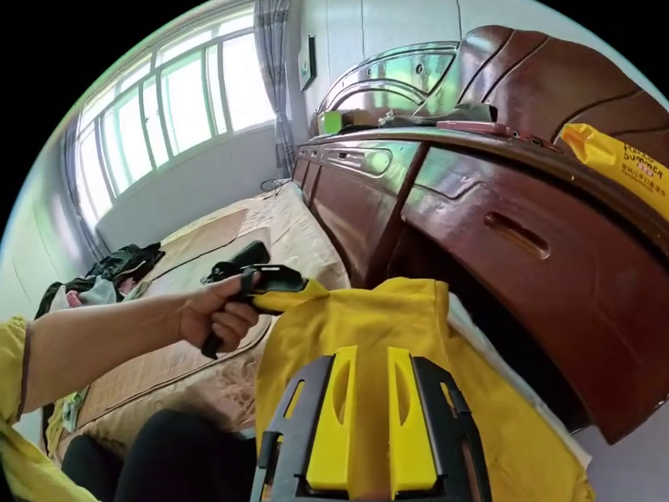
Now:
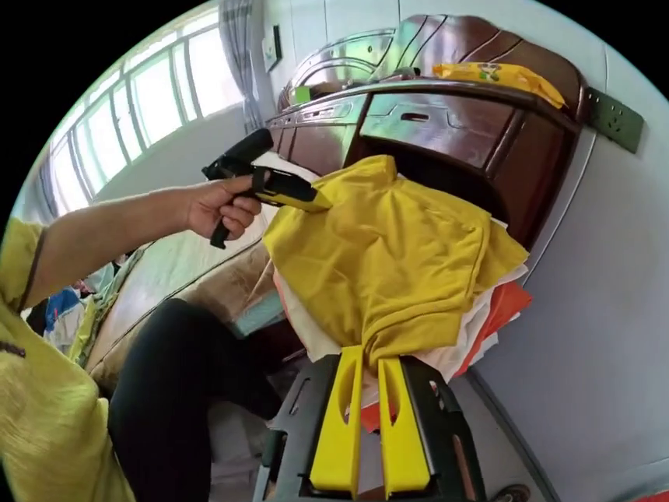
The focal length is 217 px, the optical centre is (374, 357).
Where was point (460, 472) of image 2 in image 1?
on the gripper
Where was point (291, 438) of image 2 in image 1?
on the gripper
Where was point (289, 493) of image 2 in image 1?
on the gripper
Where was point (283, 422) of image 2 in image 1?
on the gripper
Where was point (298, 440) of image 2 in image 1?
on the gripper
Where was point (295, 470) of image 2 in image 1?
on the gripper
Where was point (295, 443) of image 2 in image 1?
on the gripper
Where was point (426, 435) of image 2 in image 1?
on the gripper
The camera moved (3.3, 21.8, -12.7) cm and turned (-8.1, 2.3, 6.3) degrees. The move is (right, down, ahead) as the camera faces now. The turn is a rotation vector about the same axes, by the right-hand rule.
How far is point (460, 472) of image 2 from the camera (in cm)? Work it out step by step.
In image 1: it moves with the camera, so can't triangulate
Depth by eye ~ 6.1 cm
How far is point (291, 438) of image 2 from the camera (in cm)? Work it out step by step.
In image 1: it moves with the camera, so can't triangulate
Depth by eye ~ 7.1 cm
